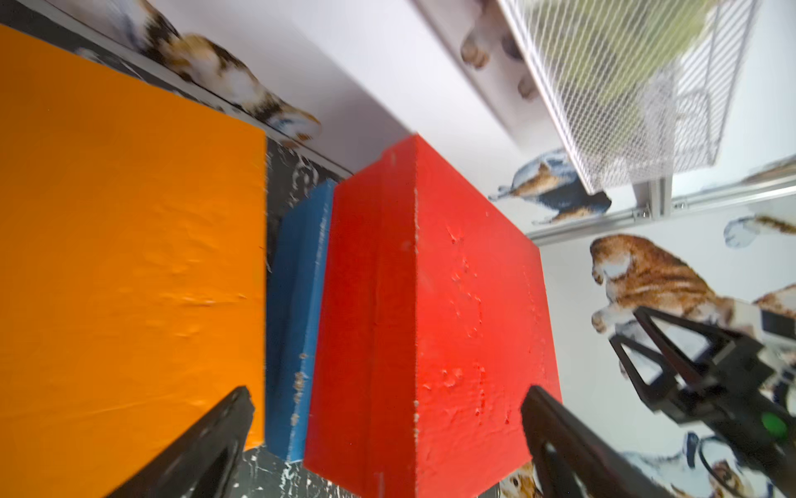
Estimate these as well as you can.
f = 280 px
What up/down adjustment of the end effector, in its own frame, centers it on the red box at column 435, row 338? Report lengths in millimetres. down by 56
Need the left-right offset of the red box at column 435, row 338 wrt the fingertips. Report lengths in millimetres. right by 32
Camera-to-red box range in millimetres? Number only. 196
